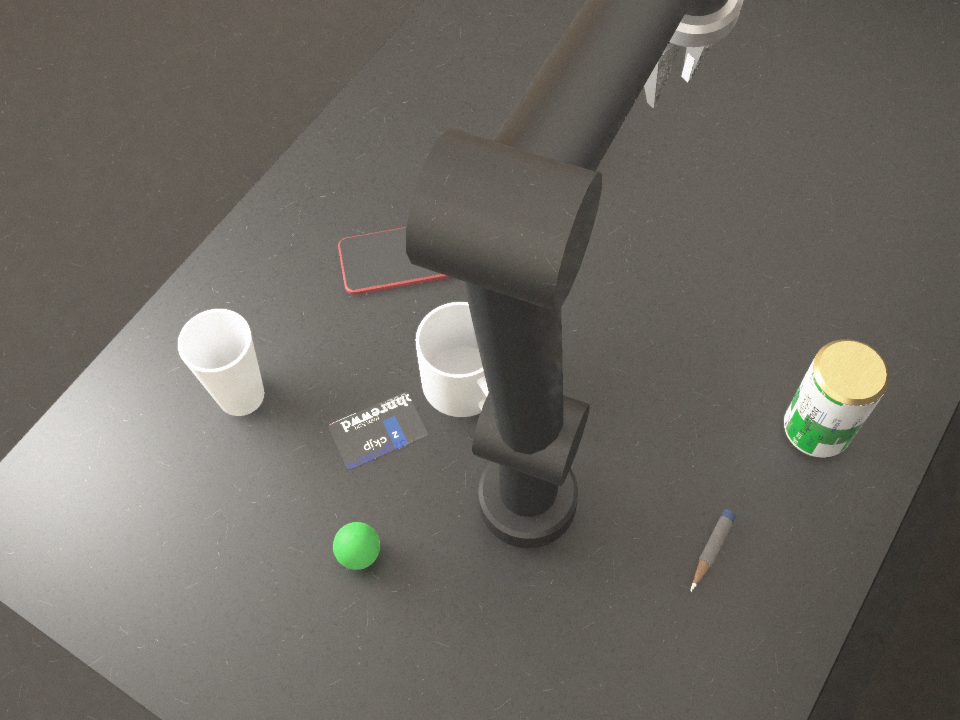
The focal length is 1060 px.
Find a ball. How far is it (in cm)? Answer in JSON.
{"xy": [356, 545], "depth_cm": 94.9}
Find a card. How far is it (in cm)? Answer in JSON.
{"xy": [377, 430], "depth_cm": 104.8}
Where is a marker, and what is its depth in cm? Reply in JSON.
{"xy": [714, 545], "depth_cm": 97.2}
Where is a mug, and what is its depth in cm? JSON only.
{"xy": [451, 355], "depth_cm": 108.3}
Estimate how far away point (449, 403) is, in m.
1.03
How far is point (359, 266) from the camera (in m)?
1.13
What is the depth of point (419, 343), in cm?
100.7
